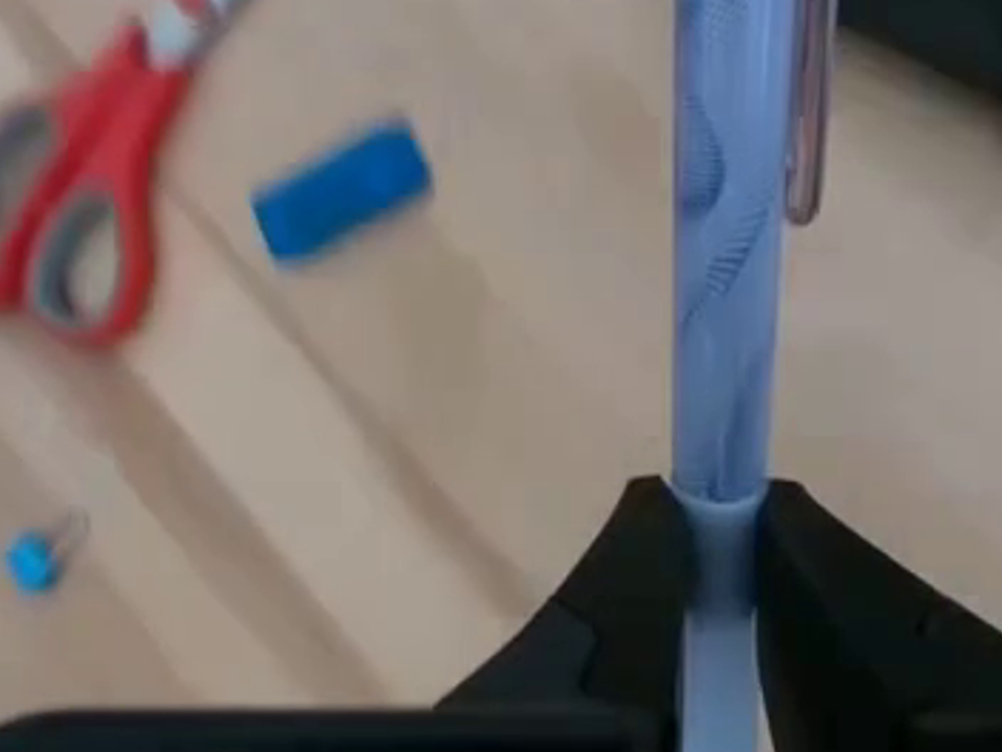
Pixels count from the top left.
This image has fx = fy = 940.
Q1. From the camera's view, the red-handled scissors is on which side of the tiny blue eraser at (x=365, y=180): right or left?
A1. left

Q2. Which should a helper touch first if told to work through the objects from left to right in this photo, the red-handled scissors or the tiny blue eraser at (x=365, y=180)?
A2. the red-handled scissors

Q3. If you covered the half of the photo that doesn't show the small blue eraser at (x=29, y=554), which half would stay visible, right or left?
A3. left

